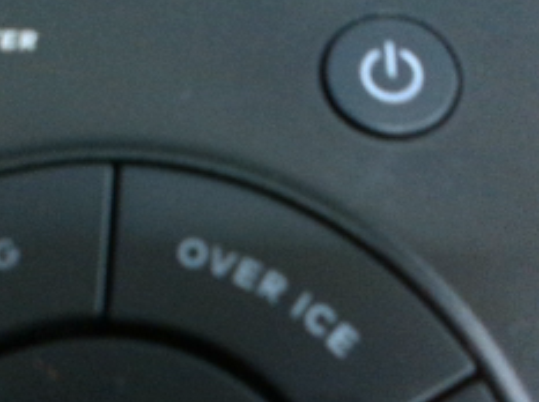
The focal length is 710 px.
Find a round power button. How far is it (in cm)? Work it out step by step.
Pixel: (392, 82)
Opposite edges: (325, 77), (456, 77)
Apparent size = 456 - 325 = 131 px
Real size ~ 1.2 cm
Distance = focal length * real size / apparent size = 710 * 1.2 / 131 = 6.5 cm
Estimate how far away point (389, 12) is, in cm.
6.6
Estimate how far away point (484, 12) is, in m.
0.066
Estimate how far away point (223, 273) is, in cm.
5.6
